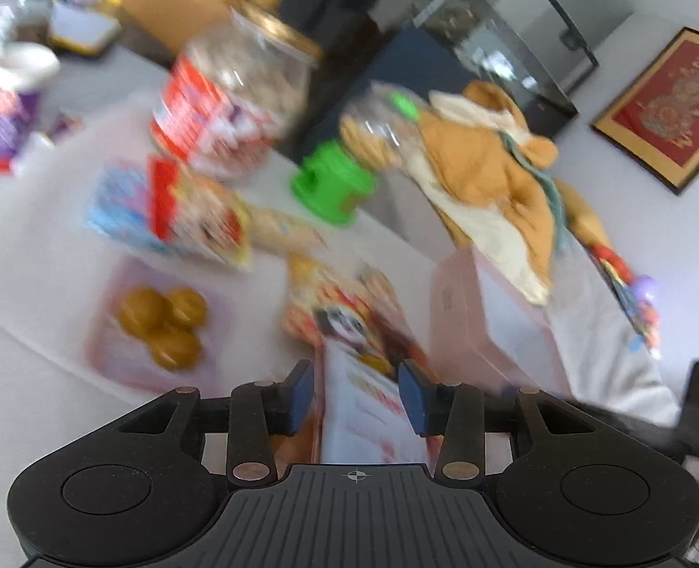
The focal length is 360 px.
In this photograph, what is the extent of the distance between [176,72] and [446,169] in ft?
2.98

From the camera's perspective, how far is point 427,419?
0.309 ft

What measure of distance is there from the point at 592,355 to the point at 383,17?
155.79 inches

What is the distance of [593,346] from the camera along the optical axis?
88.8cm

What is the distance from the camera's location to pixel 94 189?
18.5cm

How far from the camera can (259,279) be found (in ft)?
0.81

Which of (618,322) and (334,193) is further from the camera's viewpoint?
(618,322)

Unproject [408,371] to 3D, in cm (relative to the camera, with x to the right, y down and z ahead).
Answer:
(2.0, 3.0, 11.6)

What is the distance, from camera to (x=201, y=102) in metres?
0.23

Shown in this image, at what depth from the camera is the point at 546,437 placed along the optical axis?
0.07 meters

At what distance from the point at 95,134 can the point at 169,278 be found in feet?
0.50

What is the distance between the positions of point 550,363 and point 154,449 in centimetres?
49.8

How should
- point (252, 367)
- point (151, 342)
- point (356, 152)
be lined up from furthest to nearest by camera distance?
1. point (356, 152)
2. point (252, 367)
3. point (151, 342)

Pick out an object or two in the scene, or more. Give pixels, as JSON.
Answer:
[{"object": "white flat packet", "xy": [369, 420]}]

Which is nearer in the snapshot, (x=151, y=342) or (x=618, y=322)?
(x=151, y=342)

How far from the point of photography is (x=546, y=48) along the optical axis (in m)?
1.93

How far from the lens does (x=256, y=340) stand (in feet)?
0.69

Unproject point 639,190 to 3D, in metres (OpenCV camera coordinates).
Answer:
(1.248, -0.403, 1.111)
